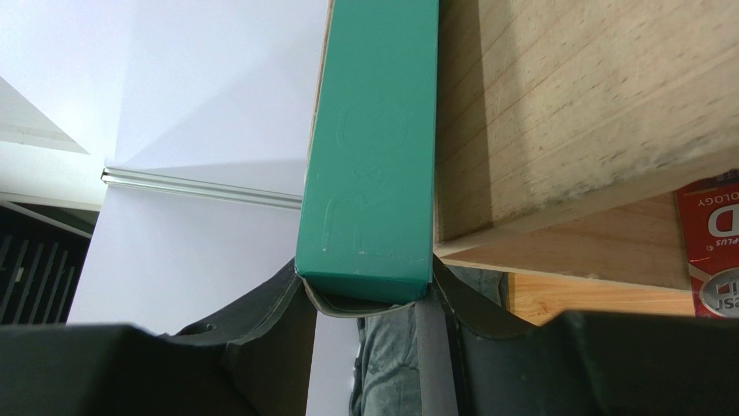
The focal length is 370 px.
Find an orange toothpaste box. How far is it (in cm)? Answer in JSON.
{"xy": [709, 197], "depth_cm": 21.3}
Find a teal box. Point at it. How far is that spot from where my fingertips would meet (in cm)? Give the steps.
Where the fingertips would meet: at (363, 249), depth ≈ 14.9 cm
Teal box: at (362, 257), depth ≈ 10.0 cm
Forward = object depth - fingertip depth = 10.0 - 14.9 = -4.9 cm
Right of the fingertips ≈ 0.0 cm
Down from the fingertips ≈ -0.3 cm
Straight-line distance = sqrt(forward^2 + right^2 + down^2) = sqrt((-4.9)^2 + 0.0^2 + (-0.3)^2) = 4.9 cm
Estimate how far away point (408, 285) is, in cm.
10.0
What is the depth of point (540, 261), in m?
0.193
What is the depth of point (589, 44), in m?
0.085
